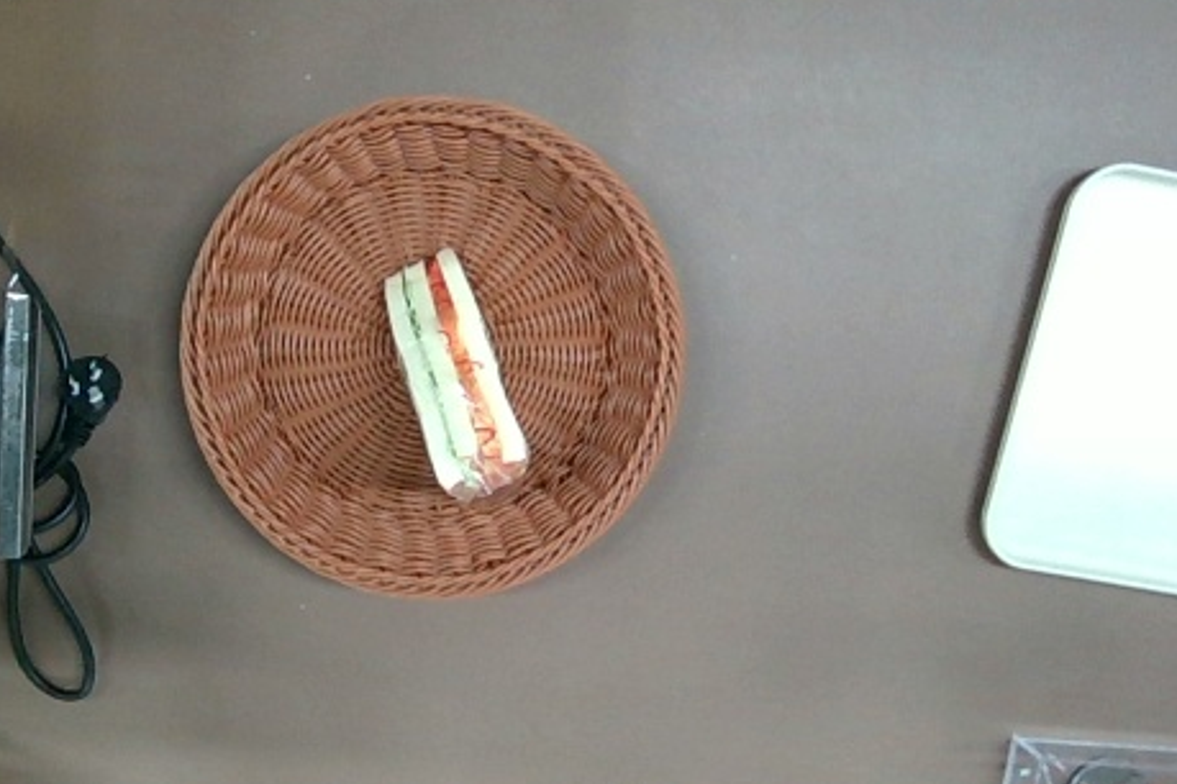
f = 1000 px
The estimated width of the reddish-brown woven basket at (278, 347) is 11.5 in.
The white triangular sandwich at (457, 377) is approximately 2.0 in in width.
The reddish-brown woven basket at (278, 347) has a depth from the camera of 24.3 in.
